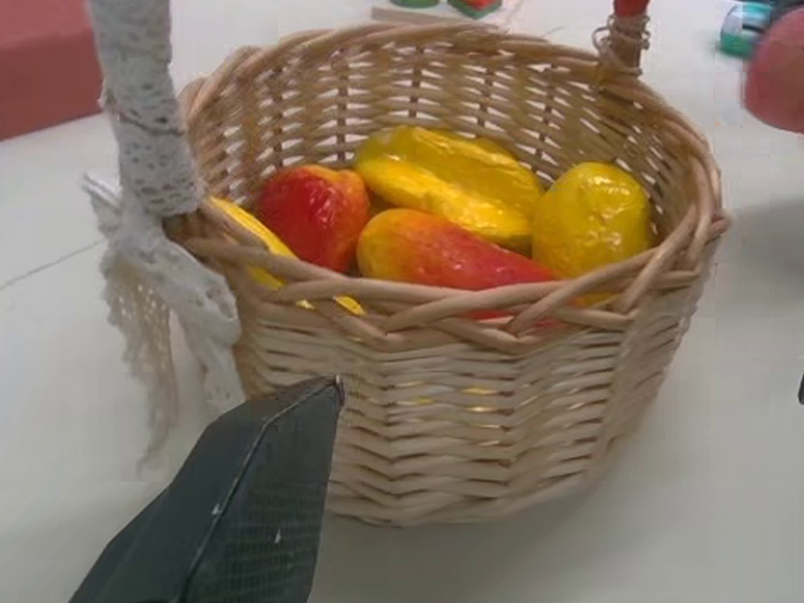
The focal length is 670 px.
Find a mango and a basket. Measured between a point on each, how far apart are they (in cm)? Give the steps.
Mango: at (465, 181), depth: about 31.2 cm
Basket: at (475, 421), depth: about 19.5 cm
Gap across the image: about 9.9 cm
Depth gap = 31.2 - 19.5 = 11.7 cm
Total distance = sqrt(gap across the image^2 + depth gap^2) = sqrt(9.9^2 + 11.7^2) = 15.3 cm
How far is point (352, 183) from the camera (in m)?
0.291
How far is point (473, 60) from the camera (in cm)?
30.7
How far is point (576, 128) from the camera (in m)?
0.313
